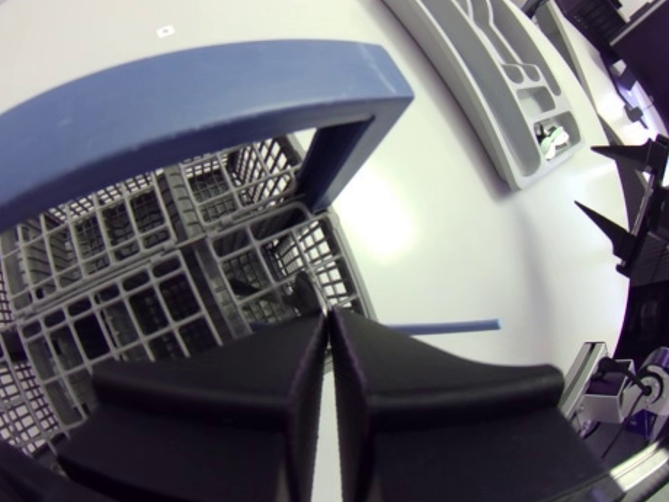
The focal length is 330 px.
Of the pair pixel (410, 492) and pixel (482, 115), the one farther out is pixel (482, 115).
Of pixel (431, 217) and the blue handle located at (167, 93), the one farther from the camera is pixel (431, 217).
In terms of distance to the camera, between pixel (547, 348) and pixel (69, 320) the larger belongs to pixel (547, 348).
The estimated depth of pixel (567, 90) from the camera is 53 centimeters.
